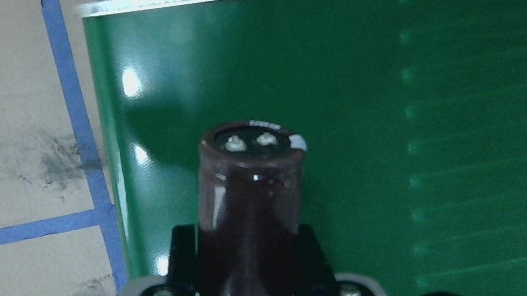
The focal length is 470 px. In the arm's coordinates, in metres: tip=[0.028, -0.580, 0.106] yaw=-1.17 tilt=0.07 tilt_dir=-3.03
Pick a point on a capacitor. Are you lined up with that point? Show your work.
Capacitor: at (249, 217)
Spot straight below the gripper: (240, 255)
Offset right in the image ~ 0.001 m
Offset up in the image ~ 0.026 m
Image right, in the arm's axes = (cos(yaw), sin(yaw)) = (cos(-1.17), sin(-1.17)) = (0.390, -0.921)
Image up, in the arm's axes = (-sin(yaw), cos(yaw)) = (0.921, 0.390)
Move = offset right * image right + offset up * image up = 0.001 * (0.390, -0.921) + 0.026 * (0.921, 0.390) = (0.024, 0.009) m
Goal = tip + move = (0.028, -0.580) + (0.024, 0.009) = (0.052, -0.571) m
Length of the move = sqrt(0.024**2 + 0.009**2) = 0.026 m
Lined up (within 0.02 m)? 0.026 >= 0.02, so no
